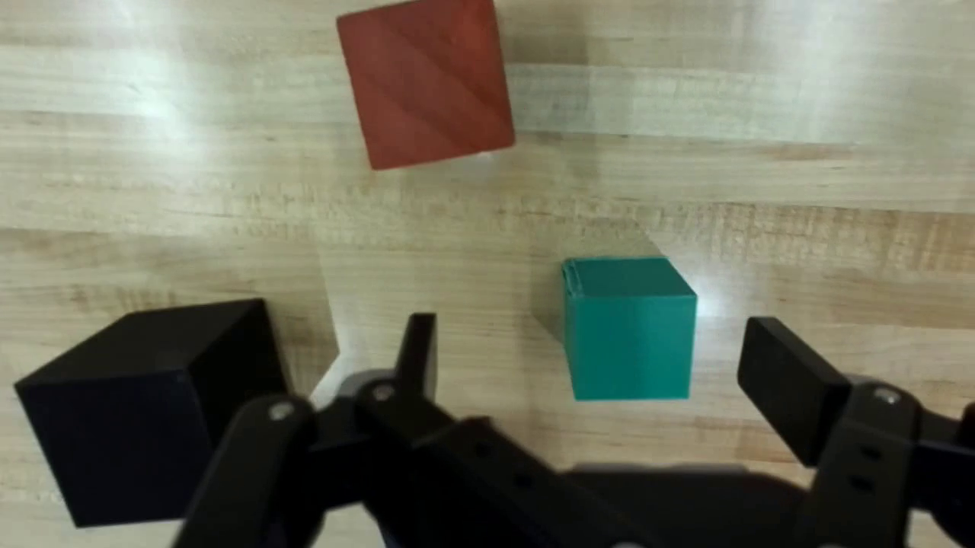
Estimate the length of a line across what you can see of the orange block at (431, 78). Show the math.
Real size: about 4.7 cm
Endpoints: (353, 93), (503, 66)
Size in pixels = sqrt((503 - 353)^2 + (93 - 66)^2) = 152 px
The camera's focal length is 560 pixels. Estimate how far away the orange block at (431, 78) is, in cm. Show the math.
Distance = focal length * real size / size in pixels = 560 * 4.7 / 152 = 17.3 cm
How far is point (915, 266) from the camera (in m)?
0.241
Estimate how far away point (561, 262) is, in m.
0.248
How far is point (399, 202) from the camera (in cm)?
24.2
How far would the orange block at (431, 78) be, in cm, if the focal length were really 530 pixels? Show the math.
Distance = focal length * real size / size in pixels = 530 * 4.7 / 152 = 16.4 cm
